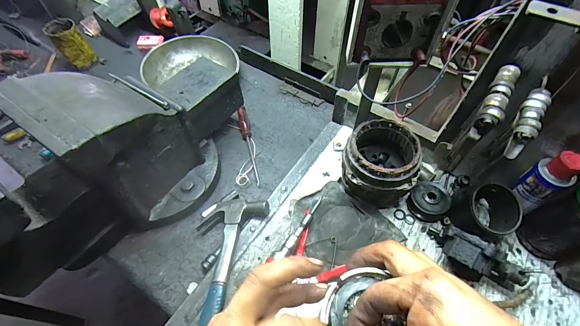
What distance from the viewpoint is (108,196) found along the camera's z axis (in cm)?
48.1

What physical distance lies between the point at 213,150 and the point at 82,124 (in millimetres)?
286

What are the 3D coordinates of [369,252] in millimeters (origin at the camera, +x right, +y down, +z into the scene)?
(69, 78, 254)

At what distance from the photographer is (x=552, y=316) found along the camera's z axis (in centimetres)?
45.7

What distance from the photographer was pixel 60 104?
40.2 centimetres

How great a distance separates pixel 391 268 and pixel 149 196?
44.4cm

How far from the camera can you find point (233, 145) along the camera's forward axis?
69.7 cm

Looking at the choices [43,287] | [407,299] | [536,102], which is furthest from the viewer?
[43,287]

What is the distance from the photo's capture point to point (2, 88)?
0.410 metres

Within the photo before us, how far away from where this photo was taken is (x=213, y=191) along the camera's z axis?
61.9 cm

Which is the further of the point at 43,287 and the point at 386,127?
the point at 43,287

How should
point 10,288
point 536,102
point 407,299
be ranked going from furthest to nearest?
point 10,288 → point 536,102 → point 407,299

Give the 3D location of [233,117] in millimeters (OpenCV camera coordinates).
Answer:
(-143, -113, 737)

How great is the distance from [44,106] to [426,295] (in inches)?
19.30

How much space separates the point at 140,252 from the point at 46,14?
94.0cm

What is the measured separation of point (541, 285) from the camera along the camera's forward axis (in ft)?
1.581

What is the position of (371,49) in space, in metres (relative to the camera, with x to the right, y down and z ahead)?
(0.116, -0.162, 0.421)

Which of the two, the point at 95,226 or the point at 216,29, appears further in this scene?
the point at 216,29

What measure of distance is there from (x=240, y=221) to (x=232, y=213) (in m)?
0.021

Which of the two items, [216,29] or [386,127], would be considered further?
[216,29]

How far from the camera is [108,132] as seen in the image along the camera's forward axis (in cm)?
38.5

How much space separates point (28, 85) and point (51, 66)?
58.0 centimetres

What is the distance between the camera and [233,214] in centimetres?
55.1
